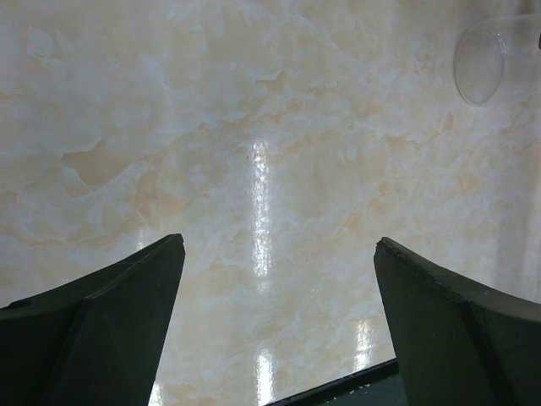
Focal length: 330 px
Given the surface at (x=188, y=227) and the surface at (x=103, y=149), return the one closer to the camera.
Answer:
the surface at (x=103, y=149)
Which is closer to the camera if you compare the surface at (x=89, y=210) and the surface at (x=517, y=379)?
Answer:
the surface at (x=517, y=379)
Does the surface at (x=148, y=227) fall at a range of less than 60 cm from the camera? (yes/no)
Answer:
yes
Estimate depth: the surface at (x=109, y=238).
Answer:
approximately 23.8 cm
Can you tell how far the surface at (x=192, y=238) is from the camera?
Answer:
approximately 26.4 cm
